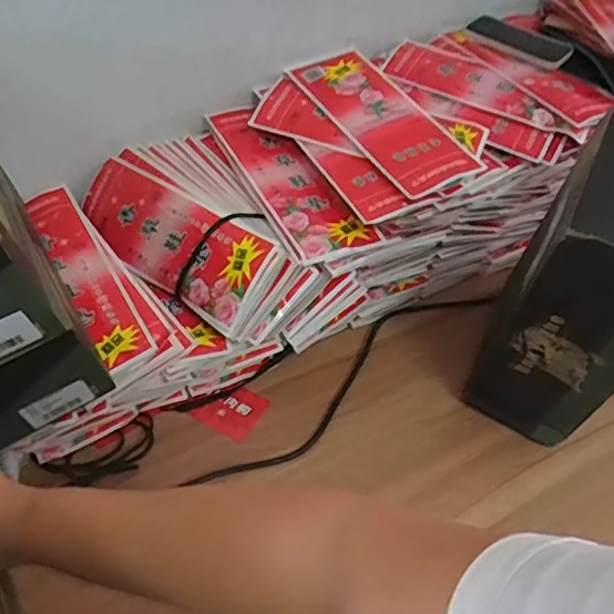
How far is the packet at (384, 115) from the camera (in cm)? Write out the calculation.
Endpoints: (312, 61), (449, 183)
True size ≈ 24.2 cm
Size in the image = √((449 - 312)² + (183 - 61)²) = 183 px
Focal length ≈ 640 px
Depth = focal length · true size / size in the image = 640 · 24.2 / 183 = 84.6 cm
